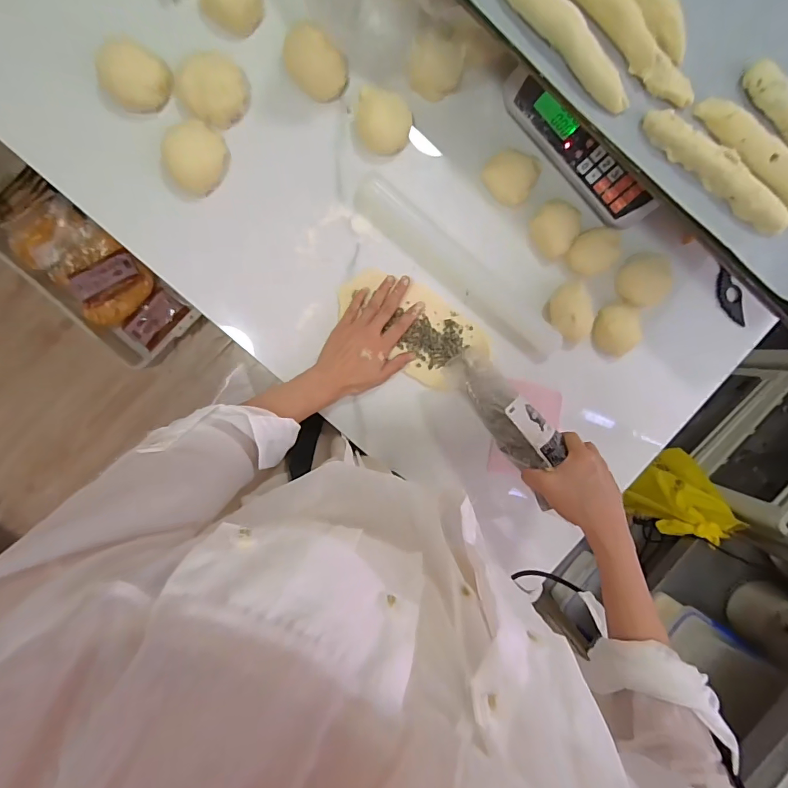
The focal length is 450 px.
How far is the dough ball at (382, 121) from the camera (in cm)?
52.1
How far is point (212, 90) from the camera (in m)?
0.467
